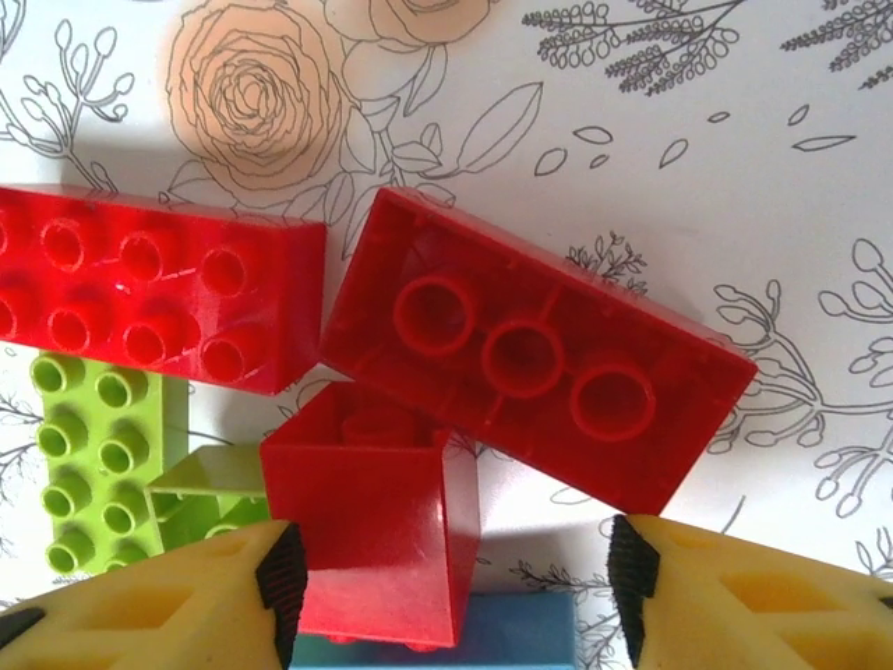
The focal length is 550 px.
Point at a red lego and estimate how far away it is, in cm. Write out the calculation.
Pixel: (472, 324)
Edge pixels: (351, 268), (709, 440)
Span in pixels = sqrt((709 - 351)^2 + (440 - 268)^2) = 397 px
Physical span: about 6.5 cm
Depth = focal length * physical span / span in pixels = 550 * 6.5 / 397 = 9.0 cm
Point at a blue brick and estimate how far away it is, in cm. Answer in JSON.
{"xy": [522, 631], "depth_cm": 11.1}
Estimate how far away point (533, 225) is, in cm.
10.3
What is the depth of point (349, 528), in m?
0.091
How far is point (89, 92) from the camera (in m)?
0.113
